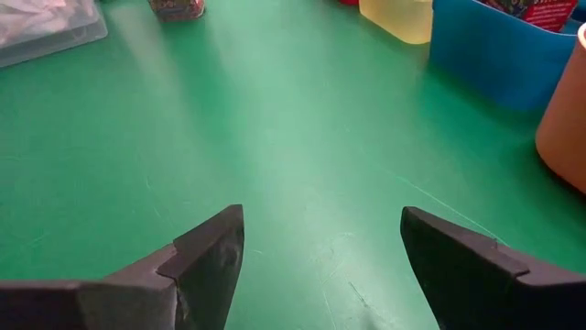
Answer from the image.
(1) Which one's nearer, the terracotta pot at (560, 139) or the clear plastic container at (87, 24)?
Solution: The terracotta pot.
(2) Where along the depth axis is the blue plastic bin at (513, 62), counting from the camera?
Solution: 214 millimetres.
